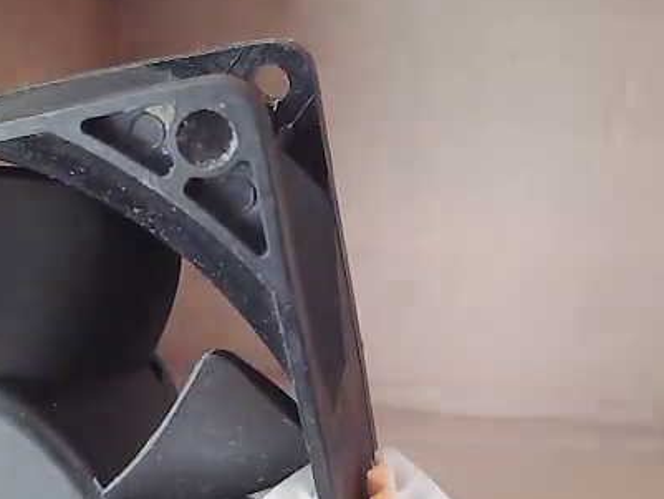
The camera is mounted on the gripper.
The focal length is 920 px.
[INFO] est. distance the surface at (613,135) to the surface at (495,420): 8.4 centimetres
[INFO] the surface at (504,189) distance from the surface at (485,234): 1.3 centimetres
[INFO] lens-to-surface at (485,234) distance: 23.6 centimetres
